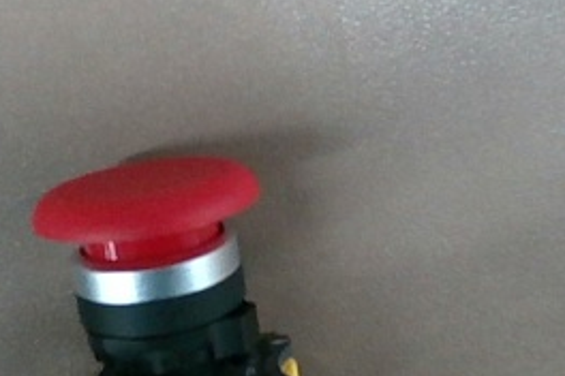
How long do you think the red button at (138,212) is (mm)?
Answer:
roughly 37 mm
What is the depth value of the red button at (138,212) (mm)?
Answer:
roughly 135 mm
